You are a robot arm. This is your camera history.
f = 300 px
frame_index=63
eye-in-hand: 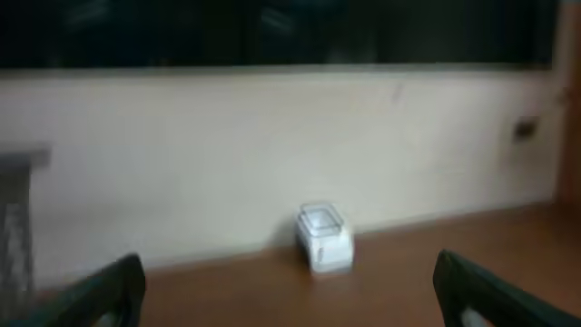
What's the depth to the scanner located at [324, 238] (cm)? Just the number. 55.7
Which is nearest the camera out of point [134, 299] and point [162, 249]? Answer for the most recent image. point [134, 299]
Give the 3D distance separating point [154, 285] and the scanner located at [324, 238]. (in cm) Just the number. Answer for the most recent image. 30.7
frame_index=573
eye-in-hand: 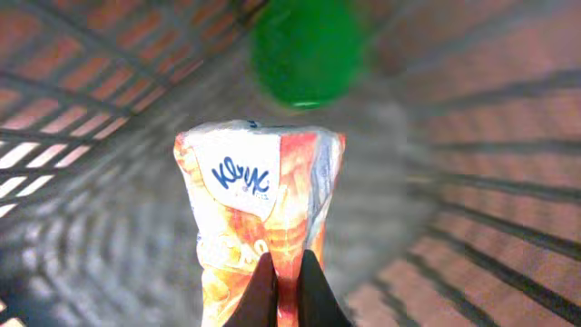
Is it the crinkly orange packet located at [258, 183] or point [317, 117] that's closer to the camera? crinkly orange packet located at [258, 183]
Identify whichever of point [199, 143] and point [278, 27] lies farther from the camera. point [278, 27]
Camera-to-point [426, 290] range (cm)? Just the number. 21.4
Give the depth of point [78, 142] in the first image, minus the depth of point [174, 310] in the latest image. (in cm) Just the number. 28.2
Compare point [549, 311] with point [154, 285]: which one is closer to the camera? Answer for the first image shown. point [549, 311]
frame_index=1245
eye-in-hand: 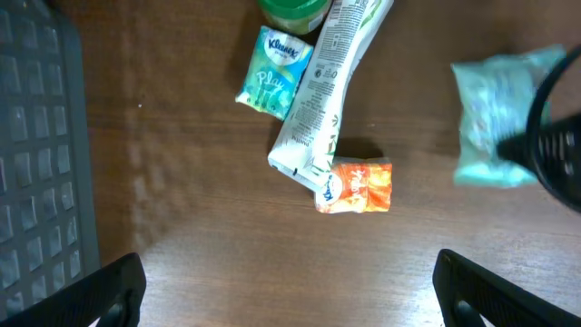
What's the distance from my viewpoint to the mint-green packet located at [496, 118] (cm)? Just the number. 25.3
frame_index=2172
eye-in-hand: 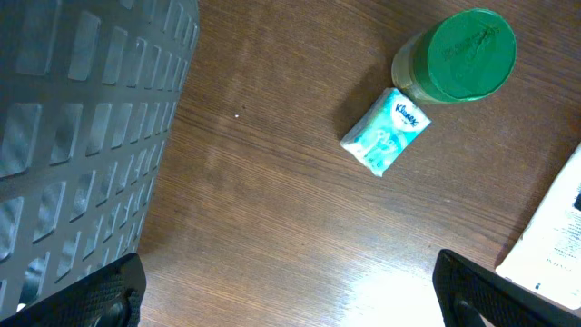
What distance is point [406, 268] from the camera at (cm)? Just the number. 33.8
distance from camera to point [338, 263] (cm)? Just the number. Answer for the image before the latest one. 33.5
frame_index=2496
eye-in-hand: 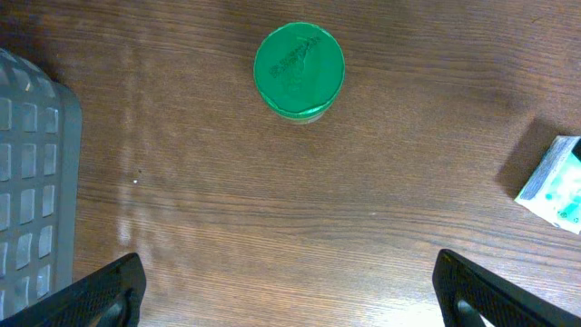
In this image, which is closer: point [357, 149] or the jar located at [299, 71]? jar located at [299, 71]
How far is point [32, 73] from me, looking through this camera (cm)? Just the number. 24.0
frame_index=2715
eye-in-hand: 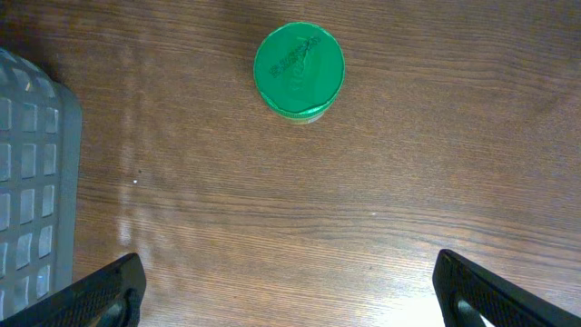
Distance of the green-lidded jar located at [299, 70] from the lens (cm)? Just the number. 21.0
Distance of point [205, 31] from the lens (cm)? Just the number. 29.7
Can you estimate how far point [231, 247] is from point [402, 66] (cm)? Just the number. 25.2
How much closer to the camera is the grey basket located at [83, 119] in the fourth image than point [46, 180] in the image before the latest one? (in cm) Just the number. 12.4
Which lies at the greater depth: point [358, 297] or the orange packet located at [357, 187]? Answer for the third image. point [358, 297]
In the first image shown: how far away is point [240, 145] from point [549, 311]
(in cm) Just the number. 59.1
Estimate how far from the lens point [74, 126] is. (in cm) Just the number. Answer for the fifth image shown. 29.2
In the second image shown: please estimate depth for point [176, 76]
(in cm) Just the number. 21.5
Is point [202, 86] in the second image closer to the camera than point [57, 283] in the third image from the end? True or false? False.
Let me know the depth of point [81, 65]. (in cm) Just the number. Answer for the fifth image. 30.3
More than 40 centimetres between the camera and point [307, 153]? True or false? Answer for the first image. True.
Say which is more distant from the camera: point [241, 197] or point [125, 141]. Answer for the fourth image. point [241, 197]
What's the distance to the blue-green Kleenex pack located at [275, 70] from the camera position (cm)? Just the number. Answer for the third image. 26.8
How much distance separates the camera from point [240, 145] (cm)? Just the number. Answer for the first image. 62.5
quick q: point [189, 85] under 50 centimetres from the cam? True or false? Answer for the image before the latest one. True.
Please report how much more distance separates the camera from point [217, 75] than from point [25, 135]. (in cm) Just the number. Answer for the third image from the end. 20.5
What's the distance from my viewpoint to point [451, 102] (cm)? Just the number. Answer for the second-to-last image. 29.1
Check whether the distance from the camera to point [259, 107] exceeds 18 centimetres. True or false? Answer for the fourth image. True.
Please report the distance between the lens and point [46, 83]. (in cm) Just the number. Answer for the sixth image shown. 25.3
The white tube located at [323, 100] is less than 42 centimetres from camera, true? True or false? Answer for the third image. True.
